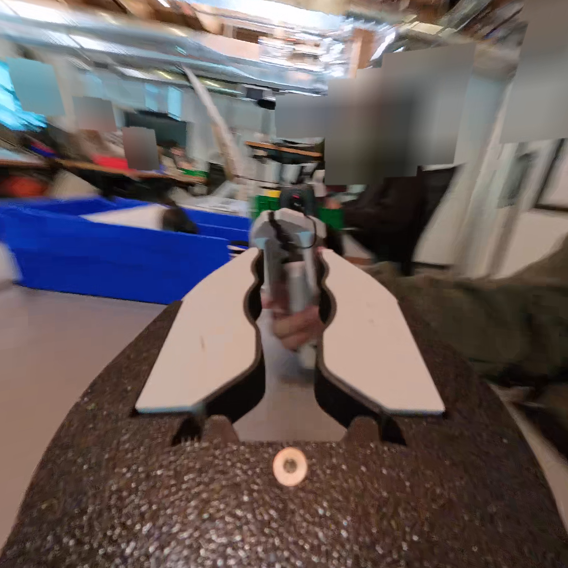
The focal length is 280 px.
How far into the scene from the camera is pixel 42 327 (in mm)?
300

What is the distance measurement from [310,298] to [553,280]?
30.0cm

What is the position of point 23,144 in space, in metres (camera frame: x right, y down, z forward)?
(-3.048, -1.650, 3.301)

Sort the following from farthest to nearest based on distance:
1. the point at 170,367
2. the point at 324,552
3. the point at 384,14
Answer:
the point at 384,14
the point at 170,367
the point at 324,552

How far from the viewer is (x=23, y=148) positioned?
330.4cm

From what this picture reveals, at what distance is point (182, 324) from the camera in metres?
0.085

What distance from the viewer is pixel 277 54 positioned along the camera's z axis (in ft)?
15.736

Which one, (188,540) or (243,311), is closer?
(188,540)

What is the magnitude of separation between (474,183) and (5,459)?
455.8cm

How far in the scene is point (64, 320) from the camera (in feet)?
1.032

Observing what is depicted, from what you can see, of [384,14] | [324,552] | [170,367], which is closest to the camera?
[324,552]

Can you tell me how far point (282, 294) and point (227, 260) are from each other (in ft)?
0.397

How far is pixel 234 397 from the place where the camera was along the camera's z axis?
69mm

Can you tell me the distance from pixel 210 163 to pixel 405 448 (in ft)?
15.574

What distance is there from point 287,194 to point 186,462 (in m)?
0.295

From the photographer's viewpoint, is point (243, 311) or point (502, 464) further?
point (243, 311)

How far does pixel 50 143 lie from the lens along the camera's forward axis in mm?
2884

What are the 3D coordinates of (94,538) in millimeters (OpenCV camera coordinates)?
(-28, 37, 43)

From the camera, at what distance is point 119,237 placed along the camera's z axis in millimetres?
333

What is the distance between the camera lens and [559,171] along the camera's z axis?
0.565 meters

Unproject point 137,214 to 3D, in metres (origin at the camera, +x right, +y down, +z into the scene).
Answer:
(-0.182, -0.087, 0.349)

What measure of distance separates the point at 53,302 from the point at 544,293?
587 millimetres

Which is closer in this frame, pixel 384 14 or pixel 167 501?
pixel 167 501
